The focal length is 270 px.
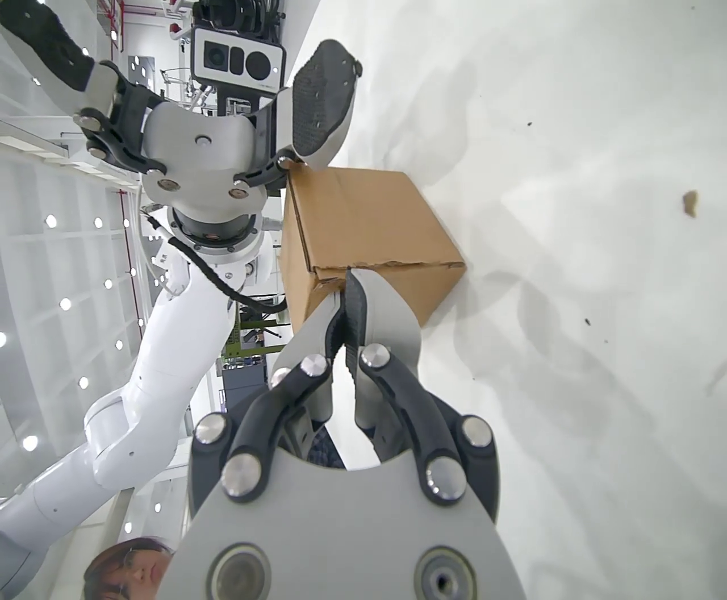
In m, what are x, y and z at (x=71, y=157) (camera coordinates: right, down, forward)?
(-4.402, -2.106, 3.947)

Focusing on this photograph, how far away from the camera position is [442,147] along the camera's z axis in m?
0.14

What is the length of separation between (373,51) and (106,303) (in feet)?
24.05

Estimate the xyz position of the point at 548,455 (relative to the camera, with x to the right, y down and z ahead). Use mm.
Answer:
(82, 68, 103)

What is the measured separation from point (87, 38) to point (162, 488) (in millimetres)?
7938

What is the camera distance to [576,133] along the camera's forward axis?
0.08 meters

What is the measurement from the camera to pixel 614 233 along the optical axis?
0.250 ft

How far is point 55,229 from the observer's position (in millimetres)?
4221

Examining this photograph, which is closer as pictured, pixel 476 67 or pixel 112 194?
pixel 476 67

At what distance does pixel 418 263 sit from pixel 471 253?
0.03m

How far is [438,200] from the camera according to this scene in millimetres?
152

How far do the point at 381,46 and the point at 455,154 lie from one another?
12.3 cm

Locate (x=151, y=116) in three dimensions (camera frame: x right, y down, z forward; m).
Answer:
(-0.105, -0.092, 0.137)

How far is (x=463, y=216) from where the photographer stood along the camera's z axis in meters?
0.14

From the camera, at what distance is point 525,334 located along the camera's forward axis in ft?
0.36

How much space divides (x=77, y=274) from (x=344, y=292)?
6800 millimetres

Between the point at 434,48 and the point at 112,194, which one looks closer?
the point at 434,48

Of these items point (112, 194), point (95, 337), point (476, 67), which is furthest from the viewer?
point (112, 194)

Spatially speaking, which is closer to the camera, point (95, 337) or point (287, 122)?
point (287, 122)

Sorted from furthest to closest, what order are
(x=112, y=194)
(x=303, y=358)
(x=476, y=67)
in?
(x=112, y=194) > (x=476, y=67) > (x=303, y=358)

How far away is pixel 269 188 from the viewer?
0.17m

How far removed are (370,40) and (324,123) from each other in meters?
0.15

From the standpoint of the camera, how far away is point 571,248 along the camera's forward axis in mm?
89
